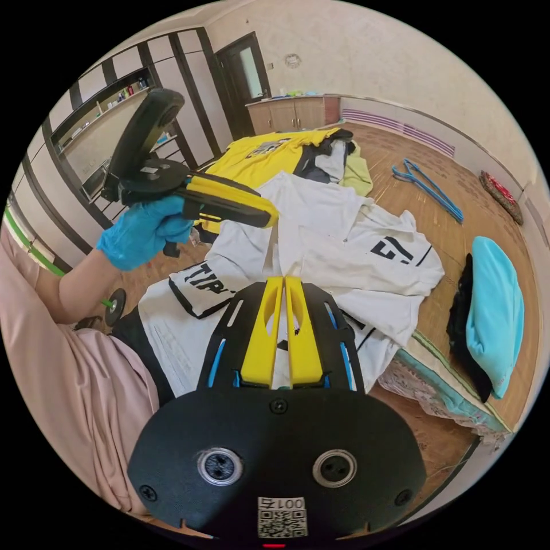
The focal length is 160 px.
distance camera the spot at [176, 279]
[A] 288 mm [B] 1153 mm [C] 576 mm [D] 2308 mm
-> [A]
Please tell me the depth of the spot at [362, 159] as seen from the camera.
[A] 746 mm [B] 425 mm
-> [B]
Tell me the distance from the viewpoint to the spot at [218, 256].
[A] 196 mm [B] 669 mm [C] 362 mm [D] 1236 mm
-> [C]
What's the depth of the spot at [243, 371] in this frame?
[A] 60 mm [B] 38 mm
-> [A]
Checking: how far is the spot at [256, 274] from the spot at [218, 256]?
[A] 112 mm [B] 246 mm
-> [A]
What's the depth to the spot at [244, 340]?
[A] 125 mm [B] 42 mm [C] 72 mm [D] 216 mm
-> [C]
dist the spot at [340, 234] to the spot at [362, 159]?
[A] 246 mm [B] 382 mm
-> [B]
